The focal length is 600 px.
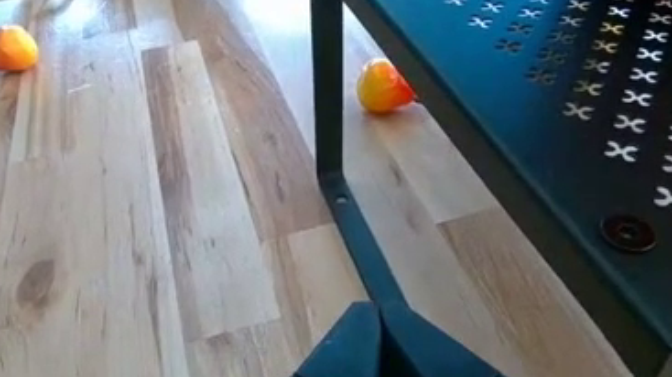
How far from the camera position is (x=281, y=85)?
0.41 meters

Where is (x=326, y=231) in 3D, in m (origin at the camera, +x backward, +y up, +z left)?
(-0.304, -0.022, 0.005)

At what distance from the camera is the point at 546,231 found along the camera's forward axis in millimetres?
118

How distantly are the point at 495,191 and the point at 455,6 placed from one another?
0.07 m

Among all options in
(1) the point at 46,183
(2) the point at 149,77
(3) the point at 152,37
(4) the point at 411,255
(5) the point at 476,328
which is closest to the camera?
(5) the point at 476,328

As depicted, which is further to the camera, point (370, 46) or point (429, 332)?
point (370, 46)

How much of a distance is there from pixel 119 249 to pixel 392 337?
0.800ft

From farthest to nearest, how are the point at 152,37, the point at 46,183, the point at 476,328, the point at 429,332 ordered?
the point at 152,37, the point at 46,183, the point at 476,328, the point at 429,332

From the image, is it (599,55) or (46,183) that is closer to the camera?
(599,55)

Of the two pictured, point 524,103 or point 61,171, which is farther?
point 61,171

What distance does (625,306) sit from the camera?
0.326 ft

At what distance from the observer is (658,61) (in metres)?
0.15

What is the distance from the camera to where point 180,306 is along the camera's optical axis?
0.27 m

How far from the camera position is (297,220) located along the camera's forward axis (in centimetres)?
31.1

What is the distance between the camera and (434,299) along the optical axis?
0.877 feet

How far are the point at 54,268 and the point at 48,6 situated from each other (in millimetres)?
335

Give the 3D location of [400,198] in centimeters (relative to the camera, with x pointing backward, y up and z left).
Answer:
(-31.9, -0.6, -3.4)

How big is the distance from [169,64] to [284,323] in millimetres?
254

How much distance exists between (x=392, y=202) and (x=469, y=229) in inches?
1.70

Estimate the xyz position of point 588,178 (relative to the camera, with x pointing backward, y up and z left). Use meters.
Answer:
(-0.121, 0.002, -0.051)

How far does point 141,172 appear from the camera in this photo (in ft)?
1.14

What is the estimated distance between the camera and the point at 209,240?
0.992ft
